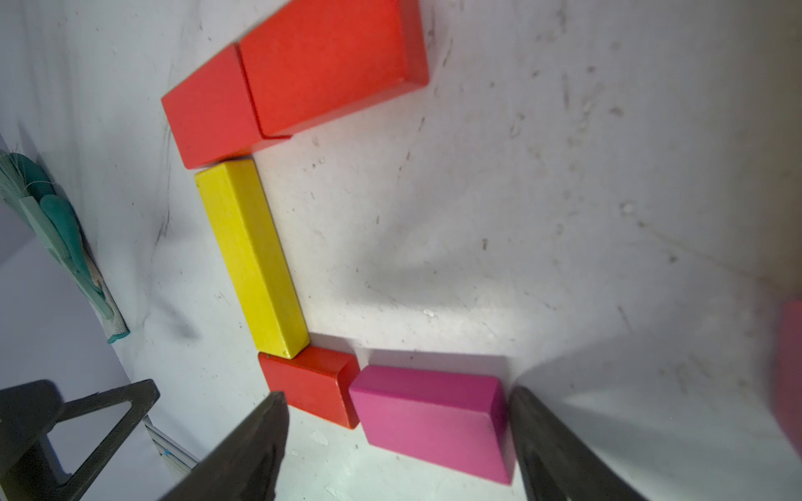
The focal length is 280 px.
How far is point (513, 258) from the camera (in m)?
0.083
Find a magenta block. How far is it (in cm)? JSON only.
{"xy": [430, 414], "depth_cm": 9.9}
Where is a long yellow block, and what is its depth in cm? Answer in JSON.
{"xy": [229, 186], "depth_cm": 11.8}
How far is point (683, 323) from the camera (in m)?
0.067
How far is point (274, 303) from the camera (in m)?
0.131
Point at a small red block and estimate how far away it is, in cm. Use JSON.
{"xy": [210, 112], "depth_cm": 10.8}
